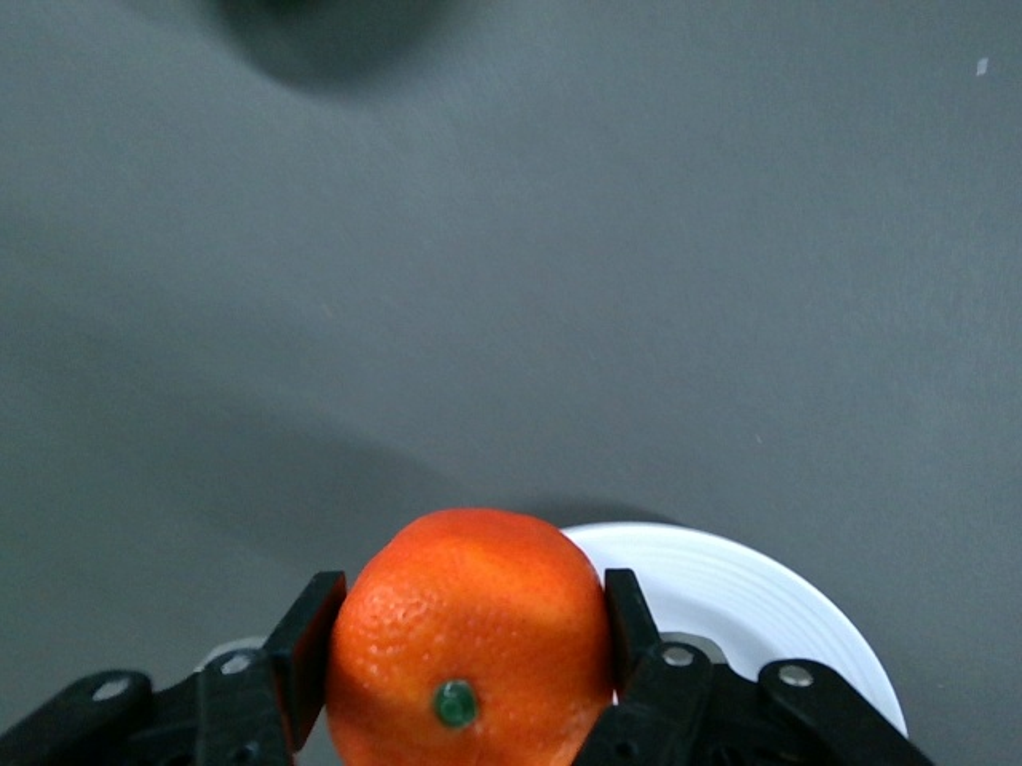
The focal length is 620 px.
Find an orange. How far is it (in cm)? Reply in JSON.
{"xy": [470, 642], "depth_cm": 11.9}
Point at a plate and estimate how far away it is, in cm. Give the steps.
Location: (714, 589)
Endpoints: (590, 525), (895, 693)
Apparent span = sqrt((895 - 590)^2 + (693 - 525)^2) = 348 px
True span: about 13.7 cm
Depth = focal length * true span / apparent span = 620 * 13.7 / 348 = 24.4 cm
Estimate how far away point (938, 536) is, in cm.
26.2
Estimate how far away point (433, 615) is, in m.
0.121
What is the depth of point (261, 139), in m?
0.267
